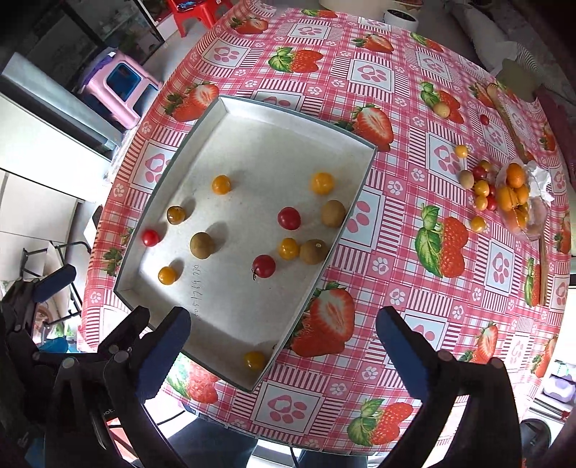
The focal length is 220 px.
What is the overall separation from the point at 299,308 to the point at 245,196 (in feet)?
0.44

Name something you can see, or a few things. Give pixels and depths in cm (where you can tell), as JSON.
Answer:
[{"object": "white rectangular tray", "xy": [252, 119], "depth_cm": 25.8}, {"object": "red cherry tomato", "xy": [264, 265], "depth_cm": 21.4}, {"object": "clear plastic bag", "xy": [533, 212]}]

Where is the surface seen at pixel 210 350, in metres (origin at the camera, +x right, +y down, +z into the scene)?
(-0.084, 0.121, 0.227)

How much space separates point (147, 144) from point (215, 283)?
216 millimetres

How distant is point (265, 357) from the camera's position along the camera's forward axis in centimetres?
22.2

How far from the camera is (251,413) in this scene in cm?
21.8

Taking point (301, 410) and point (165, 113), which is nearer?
point (301, 410)

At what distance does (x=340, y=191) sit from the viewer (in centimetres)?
23.5

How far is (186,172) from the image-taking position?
0.26m

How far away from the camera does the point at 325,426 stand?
20.7 cm

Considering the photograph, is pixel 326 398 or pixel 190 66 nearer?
pixel 326 398

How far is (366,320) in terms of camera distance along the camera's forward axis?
0.22m

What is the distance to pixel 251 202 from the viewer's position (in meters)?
0.24

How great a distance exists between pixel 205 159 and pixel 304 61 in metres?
0.23

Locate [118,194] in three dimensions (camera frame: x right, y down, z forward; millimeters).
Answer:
(-217, -68, 229)

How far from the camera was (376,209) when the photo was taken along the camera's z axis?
0.764 feet

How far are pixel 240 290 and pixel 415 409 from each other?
0.28 m

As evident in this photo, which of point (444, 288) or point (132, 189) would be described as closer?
point (444, 288)
